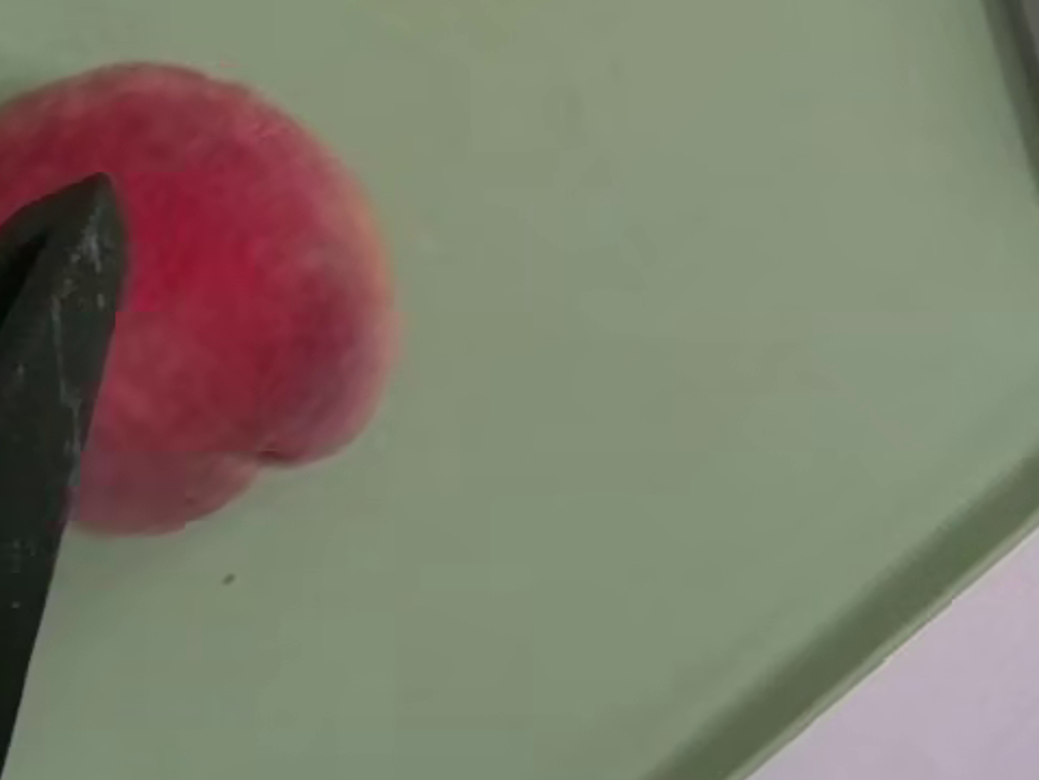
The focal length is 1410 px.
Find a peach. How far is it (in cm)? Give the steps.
Pixel: (258, 321)
Endpoints: (15, 98), (301, 460)
Span in pixels = sqrt((301 - 15)^2 + (460 - 98)^2) = 461 px
Real span ≈ 6.6 cm
Distance from the camera = focal length * real span / span in pixels = 1410 * 6.6 / 461 = 20.2 cm
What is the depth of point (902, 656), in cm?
28.9
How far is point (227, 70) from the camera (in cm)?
25.8
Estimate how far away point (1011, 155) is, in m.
0.303
